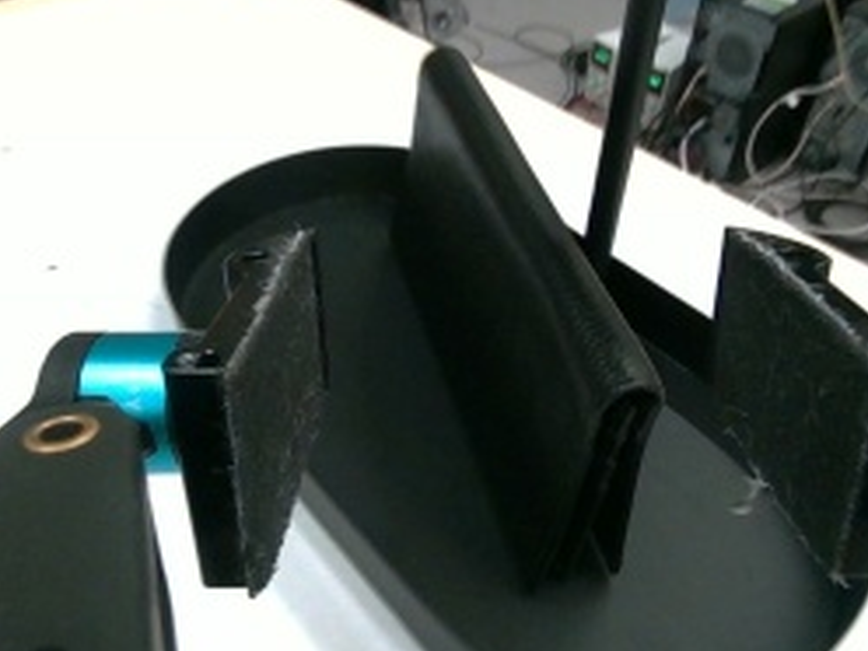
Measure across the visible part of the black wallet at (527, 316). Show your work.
True size ≈ 19.6 cm
Edges: (428, 57), (621, 560)
Apparent size = sqrt((621 - 428)^2 + (560 - 57)^2) = 539 px
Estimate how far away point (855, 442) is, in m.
0.08
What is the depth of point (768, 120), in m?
1.55
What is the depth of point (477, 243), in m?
0.25
